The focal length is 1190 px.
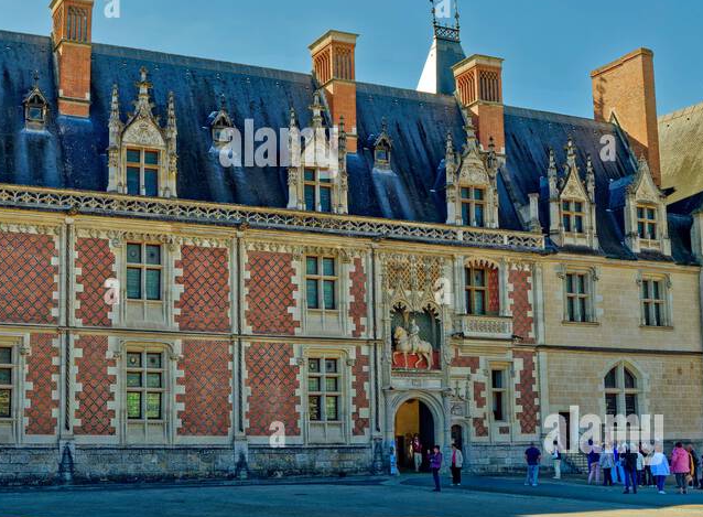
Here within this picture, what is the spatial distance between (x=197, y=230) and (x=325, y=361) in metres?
6.09

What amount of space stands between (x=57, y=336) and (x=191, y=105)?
33.4ft

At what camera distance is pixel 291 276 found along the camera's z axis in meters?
38.8

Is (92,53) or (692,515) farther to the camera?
(92,53)

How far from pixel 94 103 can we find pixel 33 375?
9584mm

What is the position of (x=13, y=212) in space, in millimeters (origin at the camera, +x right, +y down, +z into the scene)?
(-9889, -1347, 34309)

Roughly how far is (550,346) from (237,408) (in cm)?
1232

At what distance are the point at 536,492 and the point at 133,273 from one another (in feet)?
44.7

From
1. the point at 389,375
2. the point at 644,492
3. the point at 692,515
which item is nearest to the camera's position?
the point at 692,515

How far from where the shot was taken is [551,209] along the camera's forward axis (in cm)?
4463

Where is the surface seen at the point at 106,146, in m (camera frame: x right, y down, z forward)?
(-7.81, -3.57, 37.40)

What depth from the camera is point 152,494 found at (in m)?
29.6

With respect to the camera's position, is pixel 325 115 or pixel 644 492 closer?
pixel 644 492

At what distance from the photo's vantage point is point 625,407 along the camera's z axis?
44.8 meters

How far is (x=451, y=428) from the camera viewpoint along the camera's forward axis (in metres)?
40.9

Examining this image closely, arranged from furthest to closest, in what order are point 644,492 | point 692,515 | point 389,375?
point 389,375 → point 644,492 → point 692,515

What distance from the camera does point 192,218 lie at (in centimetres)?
3715

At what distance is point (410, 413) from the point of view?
43.7m

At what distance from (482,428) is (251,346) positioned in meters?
9.03

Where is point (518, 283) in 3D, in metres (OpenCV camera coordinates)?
(5.94, 0.89, 43.04)

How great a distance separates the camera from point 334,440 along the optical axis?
127 feet

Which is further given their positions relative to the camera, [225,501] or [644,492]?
[644,492]

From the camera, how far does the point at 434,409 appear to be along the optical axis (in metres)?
40.9
